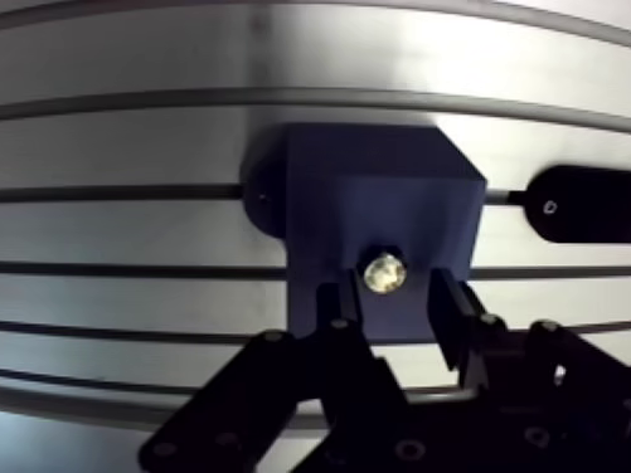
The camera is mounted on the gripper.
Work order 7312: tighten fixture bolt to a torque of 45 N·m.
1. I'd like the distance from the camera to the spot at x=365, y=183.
It's 16.9 centimetres away.
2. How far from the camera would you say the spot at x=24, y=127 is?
About 22.0 centimetres.
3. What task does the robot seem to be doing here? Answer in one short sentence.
The gripper seems to be reaching for a small, shiny, round-topped part.
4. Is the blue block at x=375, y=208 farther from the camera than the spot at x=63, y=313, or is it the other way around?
The spot at x=63, y=313 is further.
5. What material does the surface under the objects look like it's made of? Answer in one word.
Metal
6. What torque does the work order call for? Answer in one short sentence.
The work order calls for a torque of 45 N·m.
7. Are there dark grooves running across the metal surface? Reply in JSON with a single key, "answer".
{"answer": "yes"}
